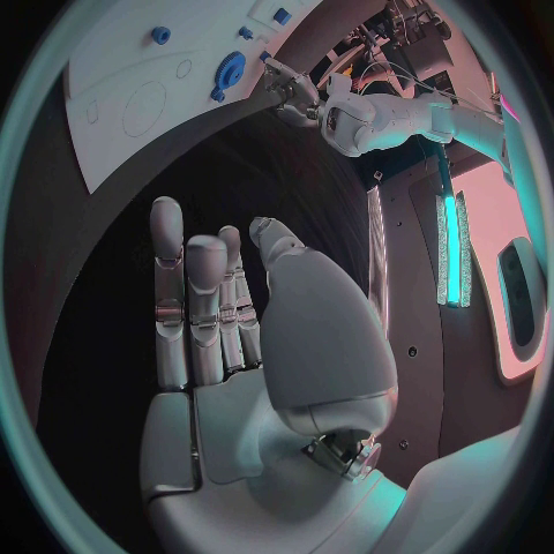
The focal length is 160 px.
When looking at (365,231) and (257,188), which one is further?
(365,231)

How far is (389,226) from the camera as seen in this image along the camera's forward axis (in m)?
1.916

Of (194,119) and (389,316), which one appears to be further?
(389,316)

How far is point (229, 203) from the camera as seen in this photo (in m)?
0.671

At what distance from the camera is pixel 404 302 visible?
4.048 feet

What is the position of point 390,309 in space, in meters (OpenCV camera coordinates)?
(1.219, 0.267, 1.329)

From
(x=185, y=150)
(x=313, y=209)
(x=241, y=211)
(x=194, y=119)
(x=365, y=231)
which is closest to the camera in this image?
(x=194, y=119)

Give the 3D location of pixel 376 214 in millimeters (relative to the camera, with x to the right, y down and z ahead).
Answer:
(1807, -892, 2271)

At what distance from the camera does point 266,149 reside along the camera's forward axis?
91.9 cm

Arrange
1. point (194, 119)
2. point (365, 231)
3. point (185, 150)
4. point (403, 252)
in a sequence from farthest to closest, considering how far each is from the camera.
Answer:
point (365, 231), point (403, 252), point (185, 150), point (194, 119)

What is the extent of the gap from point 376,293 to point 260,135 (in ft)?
5.481

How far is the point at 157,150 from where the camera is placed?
0.595 feet

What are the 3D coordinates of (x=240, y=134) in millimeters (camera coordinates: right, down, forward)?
(-204, -719, 802)

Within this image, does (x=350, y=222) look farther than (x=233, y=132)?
Yes

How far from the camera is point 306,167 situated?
47.44 inches

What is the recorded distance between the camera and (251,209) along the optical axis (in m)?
0.744

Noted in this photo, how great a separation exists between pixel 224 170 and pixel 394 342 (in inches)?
67.31

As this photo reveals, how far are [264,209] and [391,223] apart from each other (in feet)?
7.156

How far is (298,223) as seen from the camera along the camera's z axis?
0.961m

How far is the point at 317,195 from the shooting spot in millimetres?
1214

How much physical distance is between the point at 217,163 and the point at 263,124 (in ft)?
2.039

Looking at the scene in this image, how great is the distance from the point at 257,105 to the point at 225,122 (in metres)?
0.163

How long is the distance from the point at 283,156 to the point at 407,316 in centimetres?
159.8
